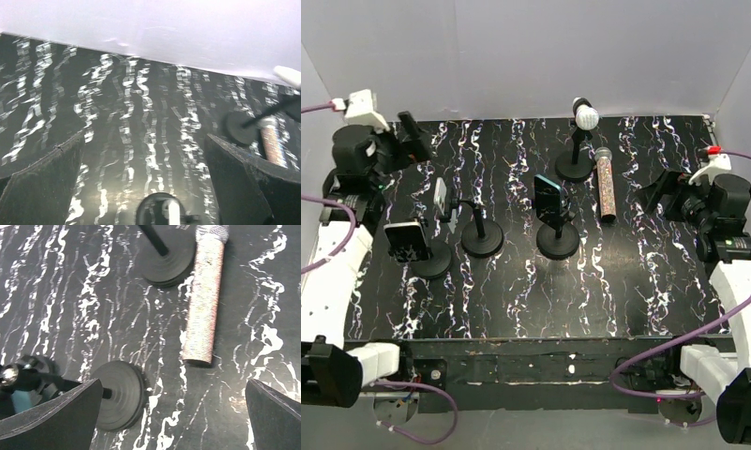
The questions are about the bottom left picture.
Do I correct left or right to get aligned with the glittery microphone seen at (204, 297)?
Right
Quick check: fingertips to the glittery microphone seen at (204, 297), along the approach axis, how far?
About 204 millimeters
